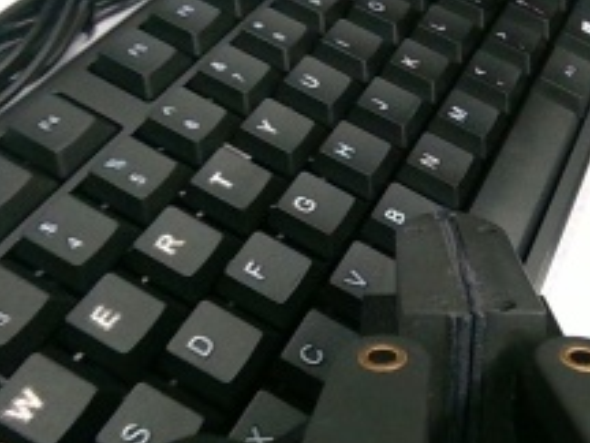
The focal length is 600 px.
- camera range to the spot at pixel (170, 397): 11.3 centimeters
- camera range to the spot at pixel (569, 313): 14.3 centimeters
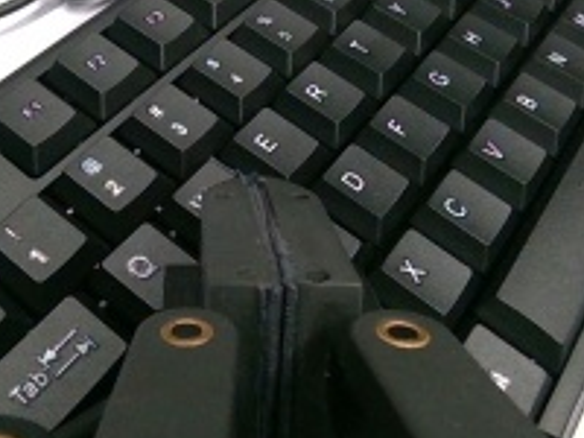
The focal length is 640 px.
- camera range to the spot at pixel (179, 346): 6.4 centimeters
- camera range to the spot at pixel (407, 36): 15.8 centimeters
